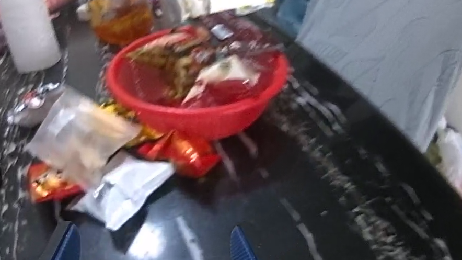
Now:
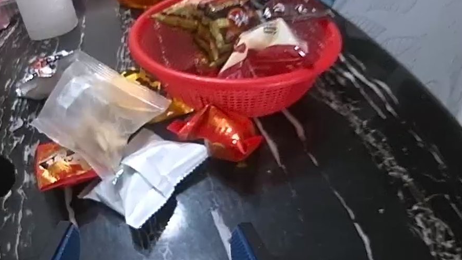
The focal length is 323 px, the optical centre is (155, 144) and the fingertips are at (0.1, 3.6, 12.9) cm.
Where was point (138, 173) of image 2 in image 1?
[116, 187]
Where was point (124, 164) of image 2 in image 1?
[104, 180]
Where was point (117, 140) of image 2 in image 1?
[98, 161]
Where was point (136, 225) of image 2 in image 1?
[114, 228]
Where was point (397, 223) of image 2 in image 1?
[339, 223]
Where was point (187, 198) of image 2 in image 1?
[156, 207]
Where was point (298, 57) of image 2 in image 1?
[246, 89]
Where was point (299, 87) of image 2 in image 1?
[250, 113]
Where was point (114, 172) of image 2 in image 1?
[96, 187]
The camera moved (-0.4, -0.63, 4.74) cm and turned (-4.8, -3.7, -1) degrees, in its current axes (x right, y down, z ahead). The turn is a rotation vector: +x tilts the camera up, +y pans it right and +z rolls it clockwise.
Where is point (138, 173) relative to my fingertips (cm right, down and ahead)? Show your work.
In image 1: (116, 187)
Lens distortion: small
Without the rotation = (116, 187) rotated by (4.8, 3.7, 1) degrees = (137, 159)
Shift in y = 159 - 173 = -14 px
Pixels from centre = 159 - 144 = 15 px
Depth = (focal length * move down - pixels from centre * move ahead) / shift = (323 * (-0.63) - 15 * 4.74) / (-14) = (-203.49 - 71.1) / (-14) = -274.59 / (-14) = 19.6 cm
Right of the camera = (x - centre x) * depth / focal length = (138 - 155) * 19.6 / 323 = -1.0 cm
Down from the camera = (y - centre y) * depth / focal length = (173 - 144) * 19.6 / 323 = 1.8 cm
From the fingertips = (right, down, depth) - fingertips = (-1.0, 1.8, 19.6) - (0.1, 3.6, 12.9) = (-1.1, -1.8, 6.7) cm
Between the fingers? no
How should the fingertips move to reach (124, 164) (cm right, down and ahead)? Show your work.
In image 1: (104, 180)
Lens distortion: small
Without the rotation = (104, 180) rotated by (4.8, 3.7, 1) degrees = (125, 152)
Shift in y = 152 - 164 = -12 px
Pixels from centre = 152 - 144 = 8 px
Depth = (focal length * move down - pixels from centre * move ahead) / shift = (323 * (-0.63) - 8 * 4.74) / (-12) = (-203.49 - 37.92) / (-12) = -241.41 / (-12) = 20.1 cm
Right of the camera = (x - centre x) * depth / focal length = (124 - 155) * 20.1 / 323 = -1.9 cm
Down from the camera = (y - centre y) * depth / focal length = (164 - 144) * 20.1 / 323 = 1.2 cm
From the fingertips = (right, down, depth) - fingertips = (-1.9, 1.2, 20.1) - (0.1, 3.6, 12.9) = (-2.0, -2.4, 7.2) cm
Between the fingers? no
